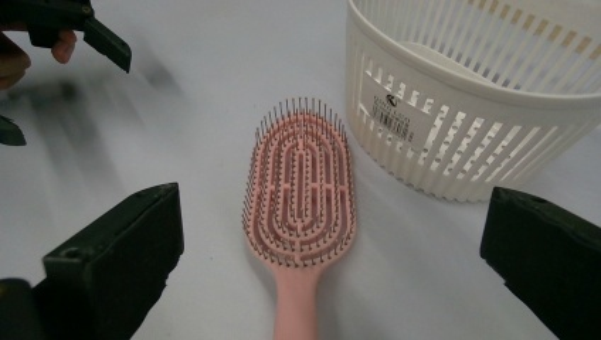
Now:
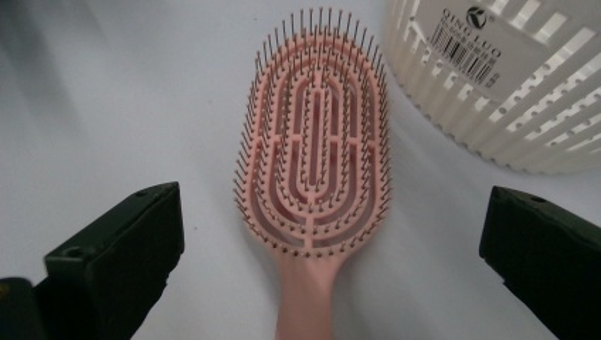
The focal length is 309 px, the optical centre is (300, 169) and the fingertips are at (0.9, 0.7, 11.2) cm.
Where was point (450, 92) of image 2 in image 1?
[391, 148]
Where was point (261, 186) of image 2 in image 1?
[261, 221]
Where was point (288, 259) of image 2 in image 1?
[282, 270]
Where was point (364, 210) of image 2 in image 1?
[338, 233]
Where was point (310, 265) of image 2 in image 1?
[298, 273]
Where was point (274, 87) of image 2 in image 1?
[269, 151]
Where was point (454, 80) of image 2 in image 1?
[390, 139]
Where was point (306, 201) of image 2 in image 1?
[295, 229]
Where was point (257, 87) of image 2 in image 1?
[256, 152]
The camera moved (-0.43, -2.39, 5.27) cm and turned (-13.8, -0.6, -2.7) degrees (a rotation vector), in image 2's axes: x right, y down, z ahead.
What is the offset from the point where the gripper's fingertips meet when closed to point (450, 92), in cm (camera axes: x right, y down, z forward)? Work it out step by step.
Same point in image 1: (391, 148)
Lens distortion: small
Without the rotation = (391, 148) rotated by (13.8, 0.6, 2.7) degrees = (402, 75)
Disparity in x = 402 - 450 = -48 px
Pixels from centre = 402 - 300 = 102 px
Depth = (focal length * move right - pixels from centre * move ahead) / disparity = (309 * (-0.43) - 102 * 5.27) / (-48) = (-132.87 - 537.54) / (-48) = -670.41 / (-48) = 14.0 cm
Right of the camera = (x - centre x) * depth / focal length = (450 - 300) * 14.0 / 309 = 6.8 cm
Down from the camera = (y - centre y) * depth / focal length = (92 - 169) * 14.0 / 309 = -3.5 cm
From the fingertips = (right, down, depth) - fingertips = (6.8, -3.5, 14.0) - (0.9, 0.7, 11.2) = (5.9, -4.2, 2.8) cm
Between the fingers? no
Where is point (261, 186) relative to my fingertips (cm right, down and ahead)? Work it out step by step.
Same point in image 1: (261, 221)
Lens distortion: small
Without the rotation = (261, 221) rotated by (13.8, 0.6, 2.7) degrees = (264, 144)
Disparity in y = 144 - 186 = -42 px
Pixels from centre = 144 - 169 = -25 px
Depth = (focal length * move down - pixels from centre * move ahead) / disparity = (309 * (-2.39) - (-25) * 5.27) / (-42) = (-738.51 - (-131.75)) / (-42) = -606.76 / (-42) = 14.4 cm
Right of the camera = (x - centre x) * depth / focal length = (261 - 300) * 14.4 / 309 = -1.8 cm
Down from the camera = (y - centre y) * depth / focal length = (186 - 169) * 14.4 / 309 = 0.8 cm
From the fingertips = (right, down, depth) - fingertips = (-1.8, 0.8, 14.4) - (0.9, 0.7, 11.2) = (-2.7, 0.1, 3.2) cm
Between the fingers? no
